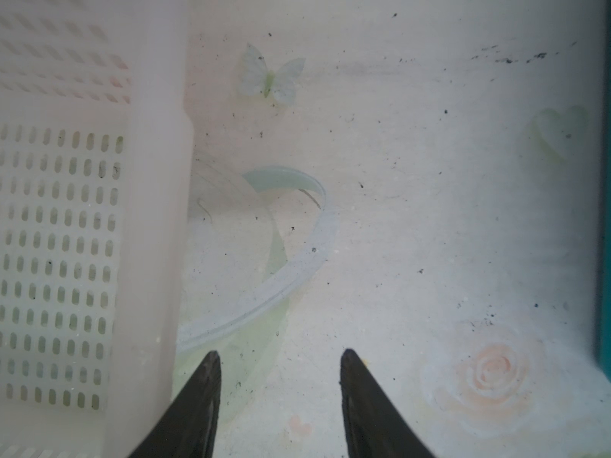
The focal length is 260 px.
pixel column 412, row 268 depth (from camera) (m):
0.18
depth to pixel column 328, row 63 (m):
0.17
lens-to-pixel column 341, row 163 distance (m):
0.17
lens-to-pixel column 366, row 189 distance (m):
0.18
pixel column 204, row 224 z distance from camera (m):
0.17
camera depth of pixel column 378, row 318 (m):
0.18
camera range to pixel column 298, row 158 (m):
0.17
